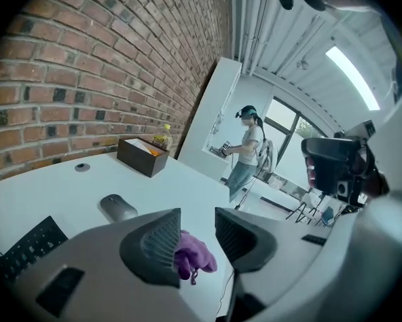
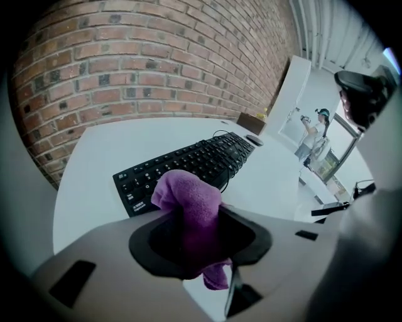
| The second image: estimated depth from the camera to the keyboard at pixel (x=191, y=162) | 0.188 m |
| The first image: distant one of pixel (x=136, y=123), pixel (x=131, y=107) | pixel (x=136, y=123) |
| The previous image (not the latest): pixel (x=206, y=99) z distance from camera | 1.066 m |
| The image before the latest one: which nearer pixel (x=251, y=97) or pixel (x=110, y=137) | pixel (x=110, y=137) |
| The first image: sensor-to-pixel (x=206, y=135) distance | 1.170 m |
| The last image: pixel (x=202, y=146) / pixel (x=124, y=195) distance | 0.196 m |
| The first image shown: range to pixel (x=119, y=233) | 0.049 m |
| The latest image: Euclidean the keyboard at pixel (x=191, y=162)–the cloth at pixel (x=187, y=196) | 0.098 m |
